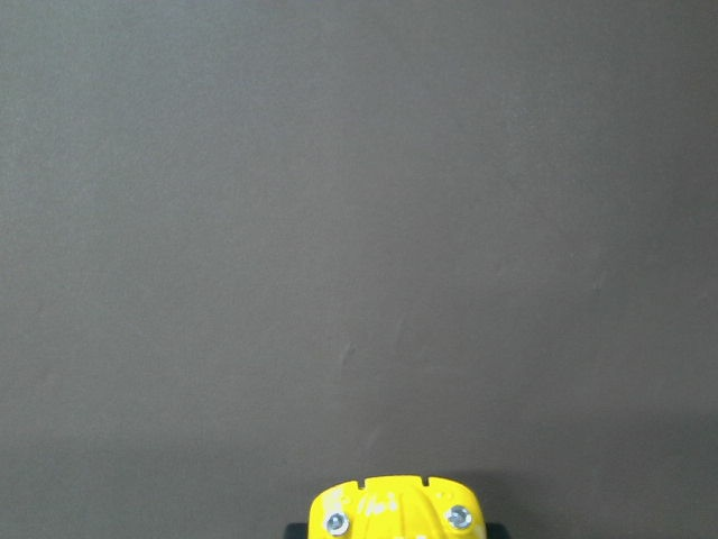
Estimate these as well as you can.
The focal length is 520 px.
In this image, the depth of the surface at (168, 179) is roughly 183 mm.
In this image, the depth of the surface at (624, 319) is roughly 189 mm.
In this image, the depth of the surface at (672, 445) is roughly 189 mm.
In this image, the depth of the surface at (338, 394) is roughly 183 mm.
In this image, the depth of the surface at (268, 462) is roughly 181 mm.
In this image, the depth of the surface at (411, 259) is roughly 186 mm.
